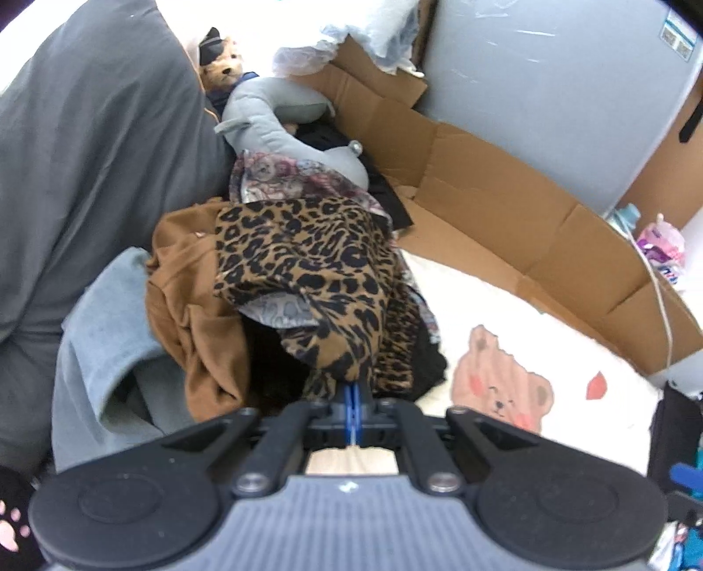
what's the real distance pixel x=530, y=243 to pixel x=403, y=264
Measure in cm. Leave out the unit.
28.9
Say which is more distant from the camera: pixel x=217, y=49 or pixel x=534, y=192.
pixel x=534, y=192
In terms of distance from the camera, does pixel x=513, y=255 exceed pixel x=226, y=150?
yep
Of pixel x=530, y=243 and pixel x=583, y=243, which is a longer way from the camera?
pixel x=530, y=243
